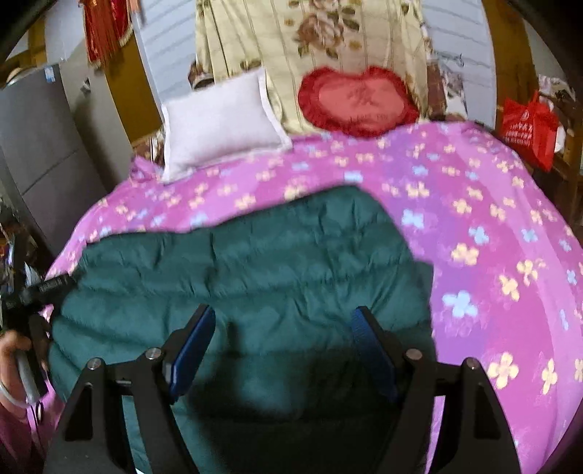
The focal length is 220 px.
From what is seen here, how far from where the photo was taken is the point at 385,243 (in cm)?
15.5

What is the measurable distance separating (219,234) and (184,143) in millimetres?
575

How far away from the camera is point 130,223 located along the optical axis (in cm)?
47.9

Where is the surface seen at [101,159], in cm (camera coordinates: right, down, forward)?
(-138.6, -69.0, 119.4)

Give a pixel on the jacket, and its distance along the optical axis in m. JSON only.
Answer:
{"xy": [254, 263], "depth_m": 0.173}

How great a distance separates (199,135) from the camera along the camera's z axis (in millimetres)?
598

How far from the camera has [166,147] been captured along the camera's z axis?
0.65m

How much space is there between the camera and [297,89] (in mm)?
700

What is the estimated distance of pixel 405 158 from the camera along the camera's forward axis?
1.400 feet

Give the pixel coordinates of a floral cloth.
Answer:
(310, 39)

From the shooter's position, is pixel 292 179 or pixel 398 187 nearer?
pixel 398 187

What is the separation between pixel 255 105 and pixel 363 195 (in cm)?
62.1

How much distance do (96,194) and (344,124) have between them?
1.46 meters

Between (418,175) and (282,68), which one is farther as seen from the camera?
(282,68)

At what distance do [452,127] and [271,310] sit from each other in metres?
0.87

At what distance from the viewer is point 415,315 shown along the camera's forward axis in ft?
0.38

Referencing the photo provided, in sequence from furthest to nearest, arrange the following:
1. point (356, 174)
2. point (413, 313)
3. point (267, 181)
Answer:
point (267, 181) > point (356, 174) > point (413, 313)

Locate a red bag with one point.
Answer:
(528, 123)

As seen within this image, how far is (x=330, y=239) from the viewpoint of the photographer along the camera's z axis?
0.17m

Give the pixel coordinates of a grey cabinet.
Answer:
[36,153]

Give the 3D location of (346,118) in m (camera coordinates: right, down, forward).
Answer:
(0.226, -0.455, 0.660)
